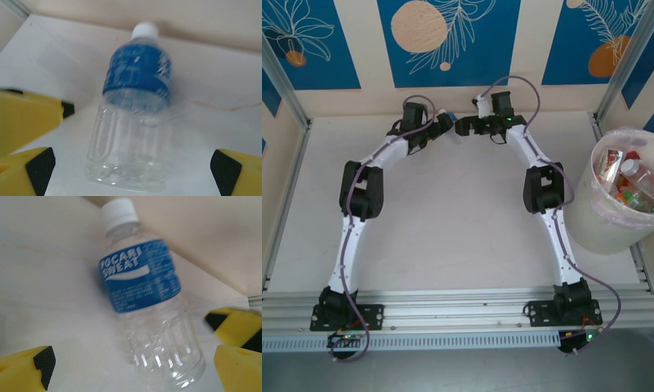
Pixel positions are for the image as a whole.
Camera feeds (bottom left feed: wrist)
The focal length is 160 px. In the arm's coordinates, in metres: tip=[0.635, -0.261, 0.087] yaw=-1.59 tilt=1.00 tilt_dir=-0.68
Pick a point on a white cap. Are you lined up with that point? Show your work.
White cap: pixel (119, 212)
Where the gripper would land if it went straight down: (87, 349)
Offset right in the picture ≈ -0.004 m
Offset up in the picture ≈ 0.105 m
Picture right, in the arm's axes = (cos(yaw), sin(yaw)) = (cos(-1.59), sin(-1.59)) = (-0.019, -1.000)
Picture up, in the arm's axes = (-sin(yaw), cos(yaw)) = (1.000, -0.019)
Move = offset right * picture right + offset up * picture up = -0.004 * (-0.019, -1.000) + 0.105 * (1.000, -0.019) = (0.105, 0.002) m
Target = tip + move = (0.635, -0.261) + (0.105, 0.002) = (0.740, -0.259) m
Length of the move = sqrt(0.105^2 + 0.002^2) = 0.105 m
Lined up (within 0.02 m)? 0.105 >= 0.02, so no
